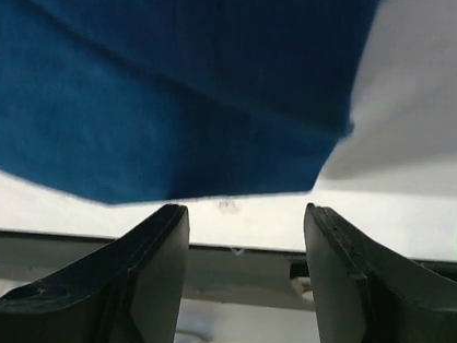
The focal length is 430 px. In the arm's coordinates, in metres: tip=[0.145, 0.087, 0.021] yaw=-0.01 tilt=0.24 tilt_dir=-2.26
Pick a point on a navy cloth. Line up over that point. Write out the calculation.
Navy cloth: at (112, 46)
Going straight down, the gripper lands at: (244, 171)
Error right in the image ~ -0.028 m
Error up in the image ~ 0.070 m
Image right, in the arm's axes = (cos(yaw), sin(yaw)) = (cos(-0.01), sin(-0.01)) = (1.000, -0.010)
Image up, in the arm's axes = (-sin(yaw), cos(yaw)) = (0.010, 1.000)
Move = error right * image right + error up * image up = -0.028 * (1.000, -0.010) + 0.070 * (0.010, 1.000) = (-0.027, 0.070) m
Target = tip + move = (0.145, 0.087) + (-0.027, 0.070) = (0.118, 0.157) m
Length of the move = sqrt((-0.027)**2 + 0.070**2) = 0.075 m
Lined up to begin with (within 0.02 m)? 0.075 >= 0.02, so no
